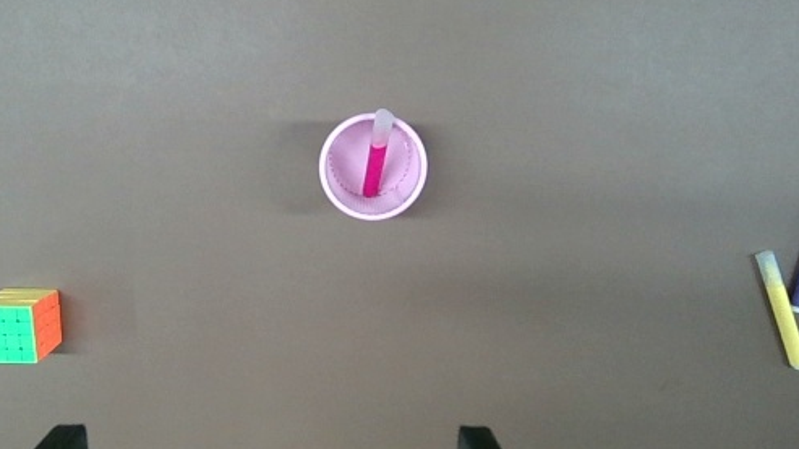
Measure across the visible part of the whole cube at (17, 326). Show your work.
Physical size ≈ 8.0 cm
Opposite edges: (17, 287), (17, 362)
Size in the image = 362 - 287 = 75 px
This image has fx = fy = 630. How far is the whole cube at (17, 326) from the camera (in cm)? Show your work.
Depth = focal length · physical size / size in the image = 630 · 8.0 / 75 = 67.2 cm
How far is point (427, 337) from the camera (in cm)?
65.5
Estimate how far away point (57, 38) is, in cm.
61.5
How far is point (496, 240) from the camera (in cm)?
63.1
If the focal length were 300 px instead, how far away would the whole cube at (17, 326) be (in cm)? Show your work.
Depth = focal length · physical size / size in the image = 300 · 8.0 / 75 = 32.0 cm
